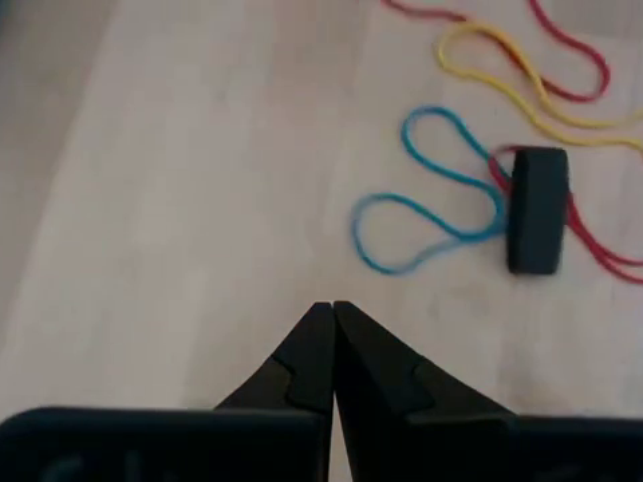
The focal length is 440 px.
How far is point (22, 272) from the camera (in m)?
0.218
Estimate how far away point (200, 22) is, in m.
0.241
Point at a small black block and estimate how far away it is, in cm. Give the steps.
Location: (539, 176)
Endpoints: (532, 274), (544, 147)
Size in pixels = √((544 - 532)² + (274 - 147)²) = 128 px
Real size ≈ 5.8 cm
Distance from the camera = focal length · real size / size in pixels = 440 · 5.8 / 128 = 19.9 cm
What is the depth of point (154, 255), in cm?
21.7
